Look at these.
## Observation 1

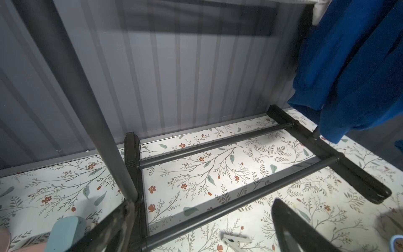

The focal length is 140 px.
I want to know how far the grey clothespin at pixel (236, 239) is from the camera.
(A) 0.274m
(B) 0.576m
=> A
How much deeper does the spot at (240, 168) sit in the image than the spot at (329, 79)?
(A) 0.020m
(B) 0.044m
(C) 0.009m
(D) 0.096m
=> D
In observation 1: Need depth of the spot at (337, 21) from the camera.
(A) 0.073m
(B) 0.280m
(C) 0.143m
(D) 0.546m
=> B
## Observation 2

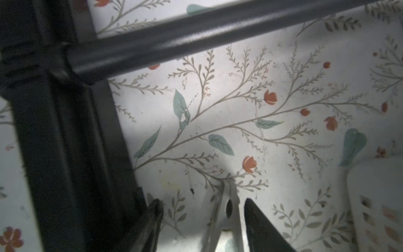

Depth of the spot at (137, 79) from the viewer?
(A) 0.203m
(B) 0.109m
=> B
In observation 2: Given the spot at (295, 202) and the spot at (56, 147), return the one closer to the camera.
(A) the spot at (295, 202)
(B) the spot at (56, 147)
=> B
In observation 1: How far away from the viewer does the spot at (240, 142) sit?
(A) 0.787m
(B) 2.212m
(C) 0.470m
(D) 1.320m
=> C
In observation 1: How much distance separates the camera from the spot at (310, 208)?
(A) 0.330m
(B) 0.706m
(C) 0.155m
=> A
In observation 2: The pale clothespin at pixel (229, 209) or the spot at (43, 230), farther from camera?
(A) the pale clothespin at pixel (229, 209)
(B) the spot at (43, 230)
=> A
